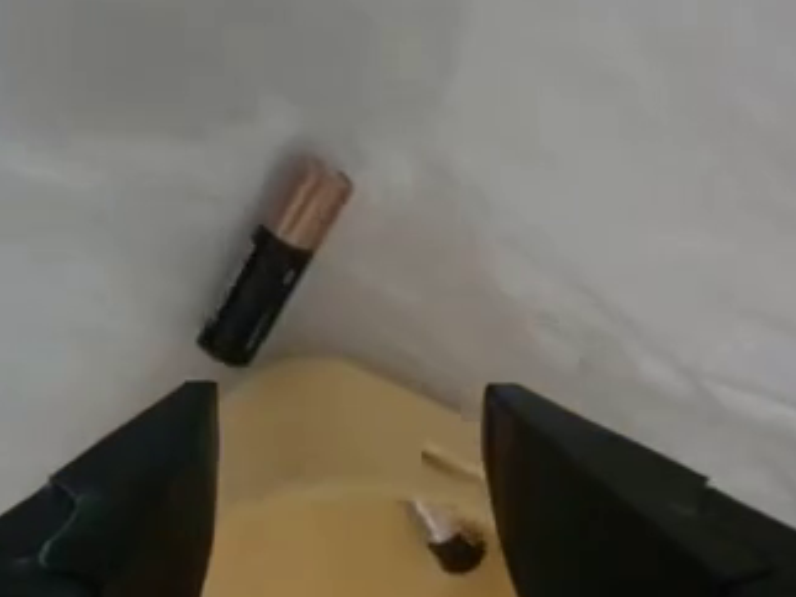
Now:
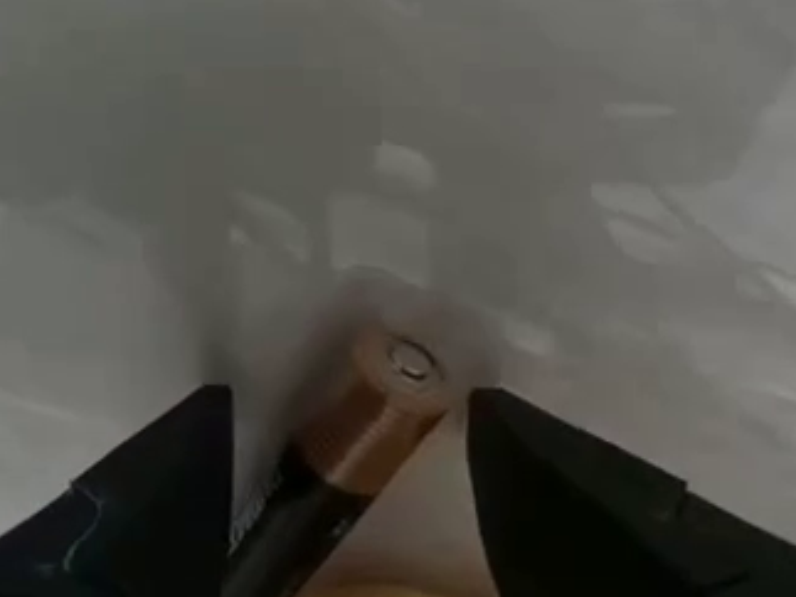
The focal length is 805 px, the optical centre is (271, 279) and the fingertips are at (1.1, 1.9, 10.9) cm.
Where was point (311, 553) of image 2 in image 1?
[271, 296]
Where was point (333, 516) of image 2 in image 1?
[283, 267]
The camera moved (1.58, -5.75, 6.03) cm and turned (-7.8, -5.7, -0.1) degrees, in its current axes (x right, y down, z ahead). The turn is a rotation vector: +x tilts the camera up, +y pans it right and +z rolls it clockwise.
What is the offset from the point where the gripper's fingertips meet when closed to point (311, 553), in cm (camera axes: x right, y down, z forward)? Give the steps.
Same point in image 1: (271, 296)
Lens distortion: small
With the camera's turn undone = (271, 296) rotated by (7.8, 5.7, 0.1) degrees = (352, 186)
Parallax in y = 186 - 553 = -367 px
Pixels from centre = 186 - 279 = -93 px
Depth = (focal length * move down - pixels from centre * move ahead) / parallax = (805 * (-5.75) - (-93) * 6.03) / (-367) = (-4628.75 - (-560.79)) / (-367) = -4067.96 / (-367) = 11.1 cm
Right of the camera = (x - centre x) * depth / focal length = (311 - 271) * 11.1 / 805 = 0.6 cm
Down from the camera = (y - centre y) * depth / focal length = (553 - 279) * 11.1 / 805 = 3.8 cm
From the fingertips = (right, down, depth) - fingertips = (0.6, 3.8, 11.1) - (1.1, 1.9, 10.9) = (-0.5, 1.9, 0.2) cm
Between the fingers? no
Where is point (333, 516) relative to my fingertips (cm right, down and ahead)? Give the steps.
Same point in image 1: (283, 267)
Lens distortion: small
With the camera's turn undone = (283, 267) rotated by (7.8, 5.7, 0.1) degrees = (364, 156)
Parallax in y = 156 - 516 = -360 px
Pixels from centre = 156 - 279 = -123 px
Depth = (focal length * move down - pixels from centre * move ahead) / parallax = (805 * (-5.75) - (-123) * 6.03) / (-360) = (-4628.75 - (-741.69)) / (-360) = -3887.06 / (-360) = 10.8 cm
Right of the camera = (x - centre x) * depth / focal length = (333 - 271) * 10.8 / 805 = 0.8 cm
Down from the camera = (y - centre y) * depth / focal length = (516 - 279) * 10.8 / 805 = 3.2 cm
From the fingertips = (right, down, depth) - fingertips = (0.8, 3.2, 10.8) - (1.1, 1.9, 10.9) = (-0.3, 1.3, -0.1) cm
Between the fingers? maybe
